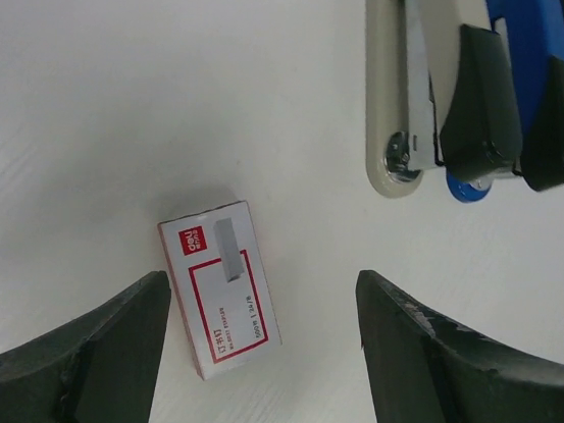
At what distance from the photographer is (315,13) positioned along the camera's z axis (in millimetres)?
222

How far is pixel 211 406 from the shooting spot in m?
0.19

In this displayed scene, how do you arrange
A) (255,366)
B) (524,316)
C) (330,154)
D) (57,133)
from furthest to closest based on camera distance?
(524,316), (330,154), (255,366), (57,133)

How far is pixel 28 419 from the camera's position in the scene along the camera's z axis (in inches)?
2.31

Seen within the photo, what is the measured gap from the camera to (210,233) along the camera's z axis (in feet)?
0.59

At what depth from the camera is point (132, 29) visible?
0.578ft

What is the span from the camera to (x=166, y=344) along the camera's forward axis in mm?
182

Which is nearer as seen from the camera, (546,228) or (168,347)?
(168,347)

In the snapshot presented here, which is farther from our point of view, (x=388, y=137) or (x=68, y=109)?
(x=388, y=137)

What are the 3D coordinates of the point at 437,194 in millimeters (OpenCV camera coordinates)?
(92, -10, 266)

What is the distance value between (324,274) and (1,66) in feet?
0.53

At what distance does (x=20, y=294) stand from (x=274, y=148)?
0.400 ft

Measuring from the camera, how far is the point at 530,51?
0.777 ft

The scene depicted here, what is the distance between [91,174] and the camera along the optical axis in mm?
168

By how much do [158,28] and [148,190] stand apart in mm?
67

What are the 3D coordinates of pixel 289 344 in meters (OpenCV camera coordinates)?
(0.003, 0.065, 0.213)

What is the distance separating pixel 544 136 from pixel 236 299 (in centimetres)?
17.4

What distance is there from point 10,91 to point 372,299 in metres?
0.14

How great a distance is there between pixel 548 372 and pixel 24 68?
0.18m

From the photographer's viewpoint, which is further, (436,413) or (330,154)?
(330,154)

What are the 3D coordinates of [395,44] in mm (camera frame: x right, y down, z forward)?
(59, -88, 236)

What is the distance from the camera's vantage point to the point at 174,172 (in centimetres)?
18.5

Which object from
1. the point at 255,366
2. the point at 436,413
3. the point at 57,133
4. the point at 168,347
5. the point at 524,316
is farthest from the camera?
the point at 524,316
